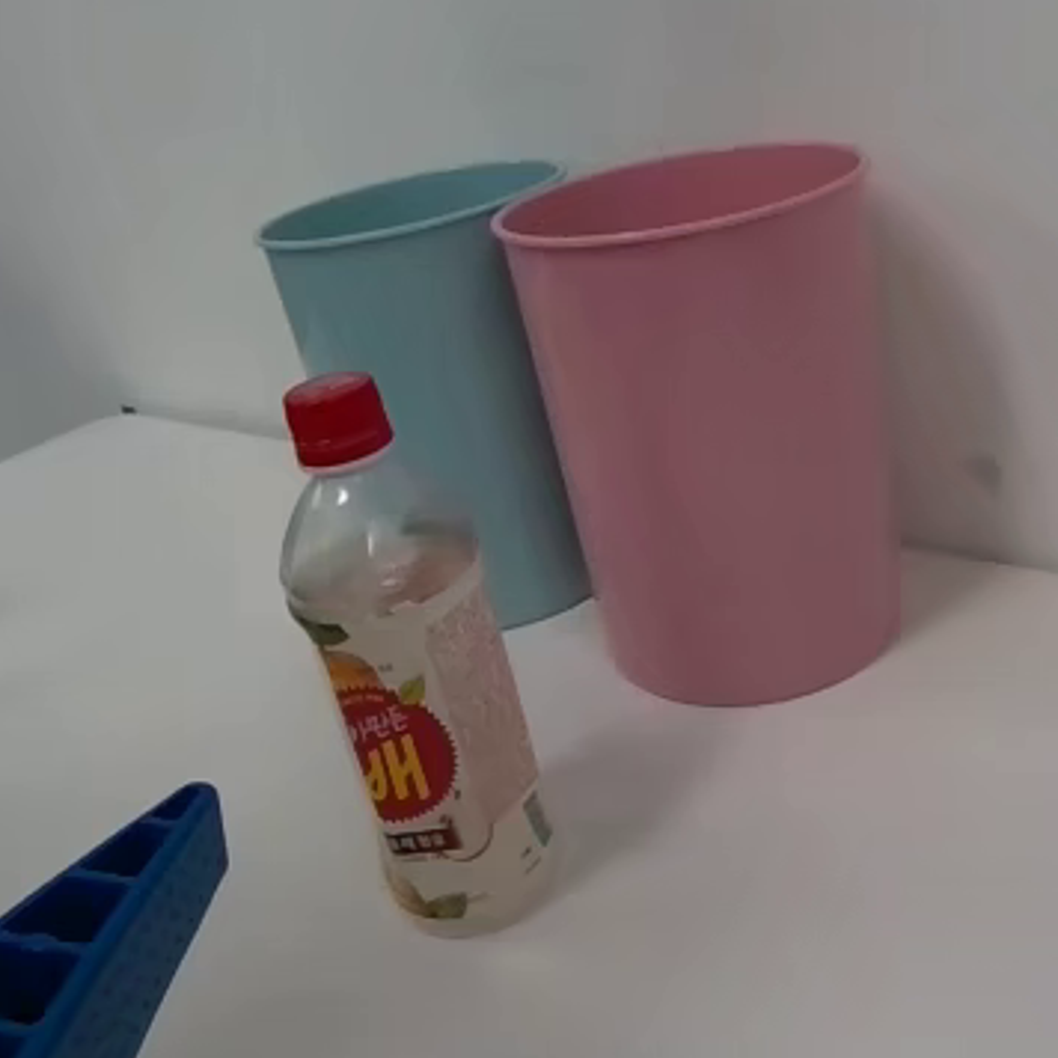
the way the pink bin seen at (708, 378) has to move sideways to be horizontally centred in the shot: left.
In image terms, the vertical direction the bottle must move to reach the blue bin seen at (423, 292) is up.
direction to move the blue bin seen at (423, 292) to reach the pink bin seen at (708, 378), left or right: right
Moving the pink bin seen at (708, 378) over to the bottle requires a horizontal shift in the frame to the left.
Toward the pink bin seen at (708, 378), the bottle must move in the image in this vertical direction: up.
